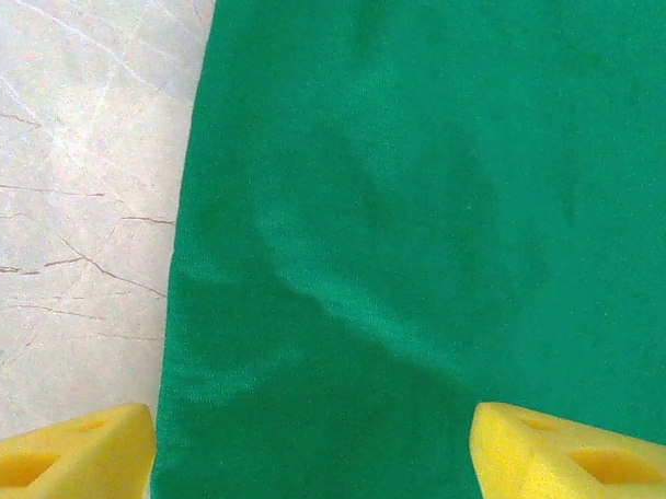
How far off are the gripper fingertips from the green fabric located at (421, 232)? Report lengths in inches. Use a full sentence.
The Euclidean distance from the gripper fingertips to the green fabric located at (421, 232) is 2.4 inches.
